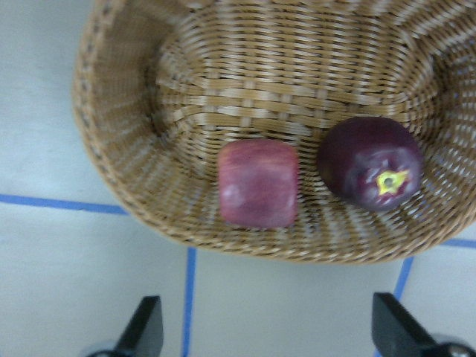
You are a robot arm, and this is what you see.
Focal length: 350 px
Counting only the direction the gripper points, the red apple at pixel (256, 167) is ahead of the jaw tips by 0.111 m.
